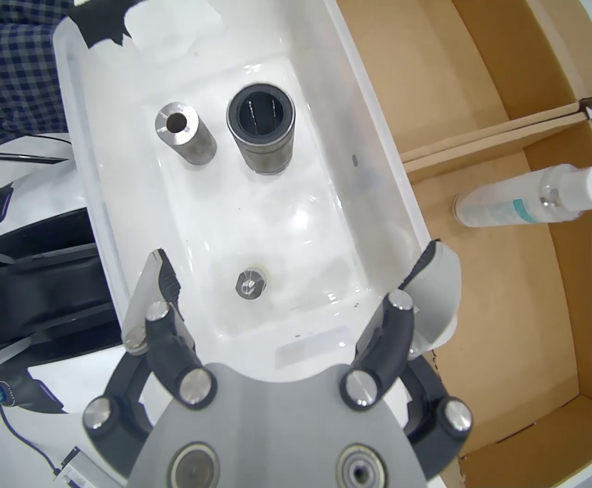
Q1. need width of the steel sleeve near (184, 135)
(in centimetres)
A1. Approximately 3.4 centimetres.

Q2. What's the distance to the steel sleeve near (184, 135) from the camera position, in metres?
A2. Approximately 0.178 metres.

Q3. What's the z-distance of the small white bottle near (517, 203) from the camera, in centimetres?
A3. Approximately 15.4 centimetres.

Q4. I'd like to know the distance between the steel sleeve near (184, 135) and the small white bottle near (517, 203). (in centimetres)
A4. Approximately 26.5 centimetres.

